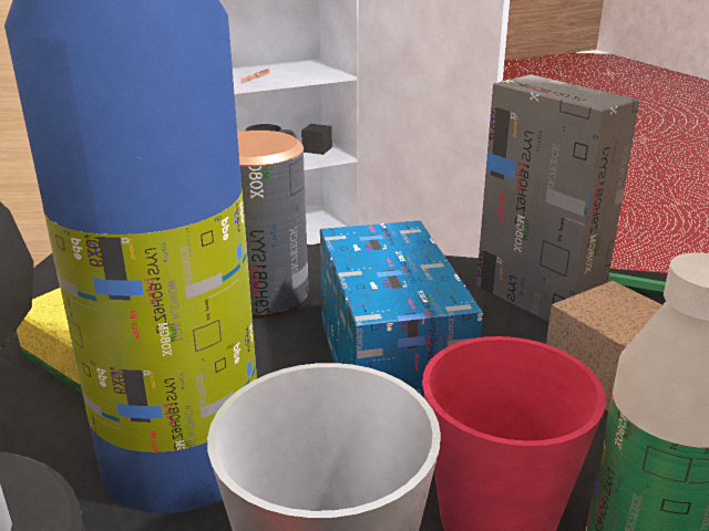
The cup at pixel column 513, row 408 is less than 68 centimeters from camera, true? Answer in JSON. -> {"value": true}
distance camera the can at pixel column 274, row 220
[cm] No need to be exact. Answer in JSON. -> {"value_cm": 51}
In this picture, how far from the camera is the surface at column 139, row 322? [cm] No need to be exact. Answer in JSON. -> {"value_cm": 32}
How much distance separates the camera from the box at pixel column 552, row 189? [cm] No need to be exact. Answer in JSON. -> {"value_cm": 49}
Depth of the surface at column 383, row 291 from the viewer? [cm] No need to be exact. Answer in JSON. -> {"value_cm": 42}
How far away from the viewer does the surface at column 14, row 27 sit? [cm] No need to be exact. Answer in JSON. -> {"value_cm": 28}
